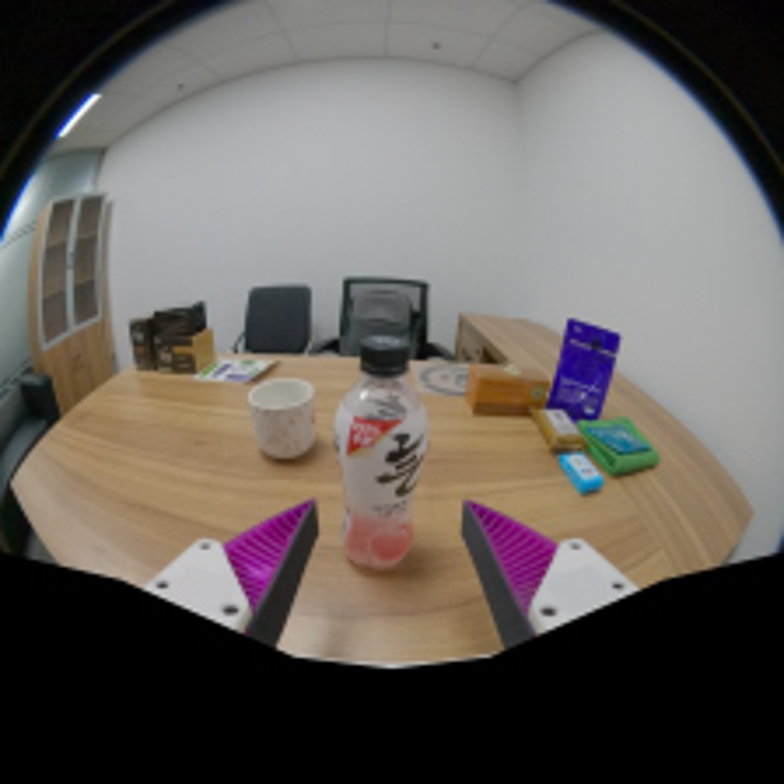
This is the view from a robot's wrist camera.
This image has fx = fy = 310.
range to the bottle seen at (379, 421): 0.184 meters
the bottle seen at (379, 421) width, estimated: 0.058 meters
